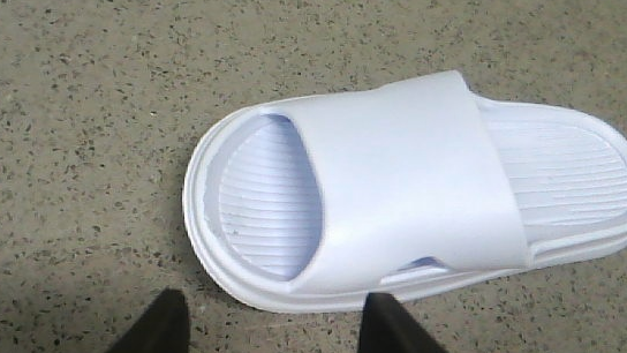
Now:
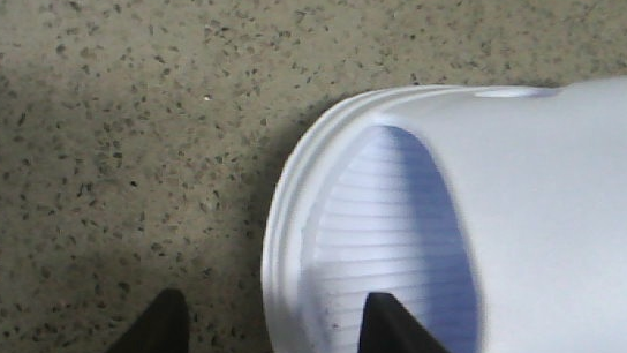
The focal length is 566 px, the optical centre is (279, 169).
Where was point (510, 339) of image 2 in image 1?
[346, 226]
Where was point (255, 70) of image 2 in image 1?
[186, 96]
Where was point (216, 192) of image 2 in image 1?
[160, 170]
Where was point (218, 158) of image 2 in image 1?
[161, 150]
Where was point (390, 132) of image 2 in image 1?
[275, 122]
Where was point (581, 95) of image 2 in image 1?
[395, 86]
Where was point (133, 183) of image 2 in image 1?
[102, 165]
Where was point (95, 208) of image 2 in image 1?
[76, 180]
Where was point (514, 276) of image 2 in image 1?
[346, 188]
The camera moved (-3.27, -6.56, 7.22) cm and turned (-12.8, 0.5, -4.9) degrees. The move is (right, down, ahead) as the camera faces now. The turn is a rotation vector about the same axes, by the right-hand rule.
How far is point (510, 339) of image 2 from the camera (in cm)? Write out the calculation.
Same point in image 1: (346, 226)
Lens distortion: small
Without the rotation = (346, 226) rotated by (12.8, -0.5, 4.9) degrees = (341, 105)
Disparity in y = 105 - 339 = -234 px
Pixels from centre = 105 - 169 = -64 px
Depth = (focal length * move down - pixels from centre * move ahead) / disparity = (566 * (-6.56) - (-64) * 7.22) / (-234) = (-3712.96 - (-462.08)) / (-234) = -3250.88 / (-234) = 13.9 cm
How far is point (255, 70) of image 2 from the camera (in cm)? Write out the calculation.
Same point in image 1: (186, 96)
Lens distortion: small
Without the rotation = (186, 96) rotated by (12.8, -0.5, 4.9) degrees = (188, -47)
Disparity in y = -47 - 70 = -117 px
Pixels from centre = -47 - 169 = -216 px
Depth = (focal length * move down - pixels from centre * move ahead) / disparity = (566 * (-6.56) - (-216) * 7.22) / (-117) = (-3712.96 - (-1559.52)) / (-117) = -2153.44 / (-117) = 18.4 cm
